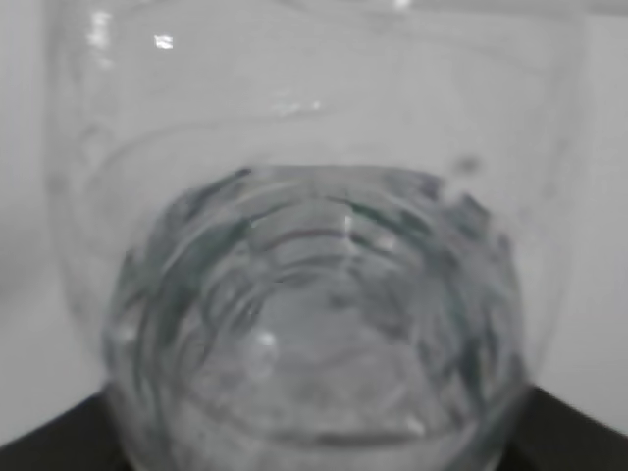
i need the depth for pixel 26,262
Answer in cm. The camera depth at pixel 26,262 is 21.7 centimetres.
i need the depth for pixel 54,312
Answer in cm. The camera depth at pixel 54,312 is 19.6 centimetres.
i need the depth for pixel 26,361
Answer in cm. The camera depth at pixel 26,361 is 17.8 centimetres.
